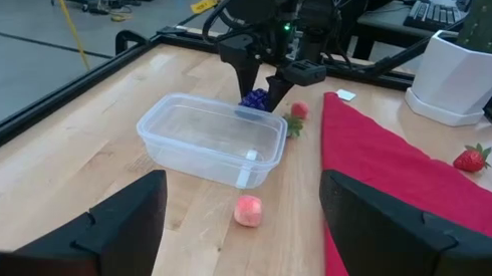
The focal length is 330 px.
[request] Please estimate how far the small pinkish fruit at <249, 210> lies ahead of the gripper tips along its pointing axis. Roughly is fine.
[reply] About 7 in
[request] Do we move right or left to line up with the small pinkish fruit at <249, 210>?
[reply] Right
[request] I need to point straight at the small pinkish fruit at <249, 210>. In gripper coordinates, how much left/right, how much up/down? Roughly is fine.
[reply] Right: 1 in / down: 5 in
